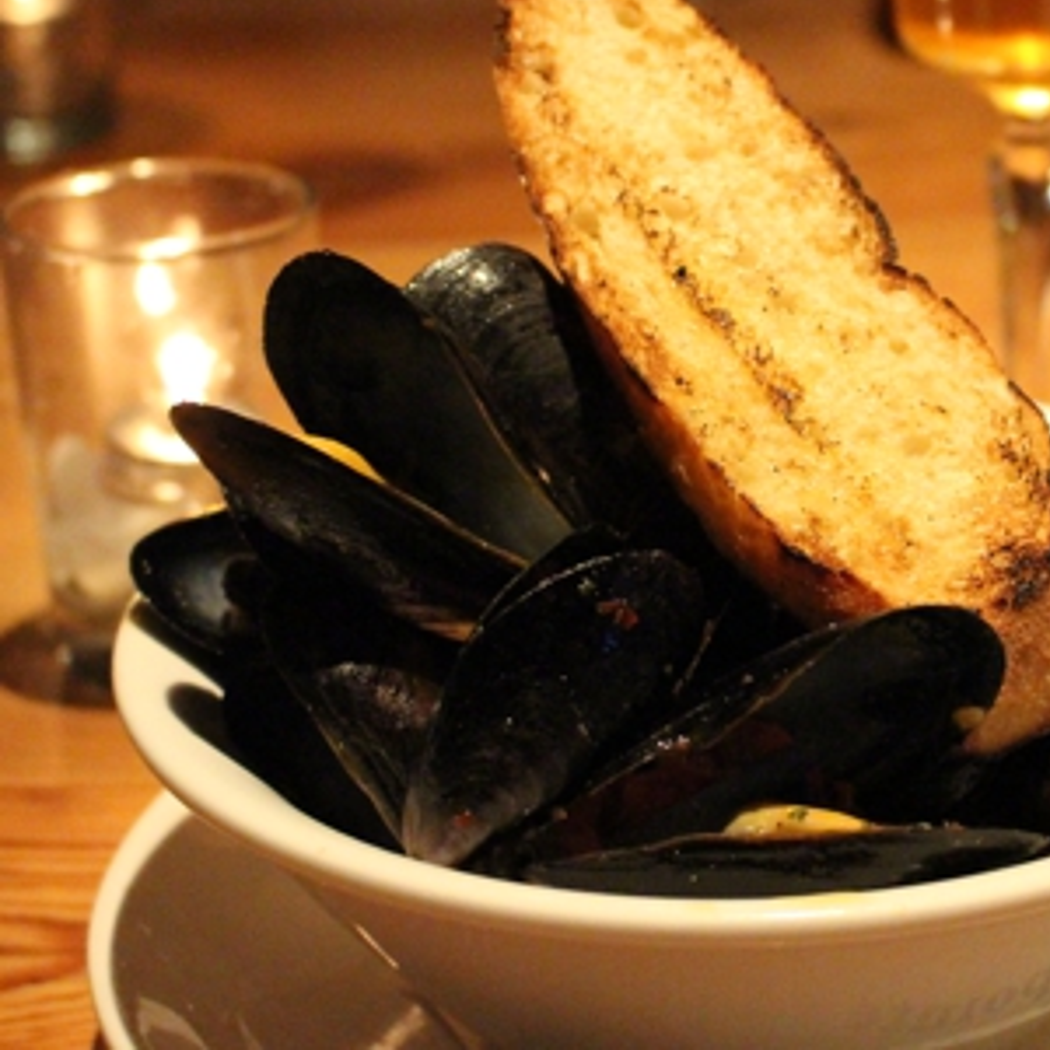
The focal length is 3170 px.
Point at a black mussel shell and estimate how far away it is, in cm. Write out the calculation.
Location: (792, 862)
Opposite edges: (530, 876), (1044, 845)
Size in pixels = sqrt((1044 - 530)^2 + (876 - 845)^2) = 515 px
Real size ≈ 7.6 cm
Depth = focal length * real size / size in pixels = 3170 * 7.6 / 515 = 46.8 cm
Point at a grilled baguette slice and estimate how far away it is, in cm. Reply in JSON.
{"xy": [785, 330], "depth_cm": 54.3}
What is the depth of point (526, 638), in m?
0.486
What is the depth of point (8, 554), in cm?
71.3
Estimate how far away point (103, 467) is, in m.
0.690
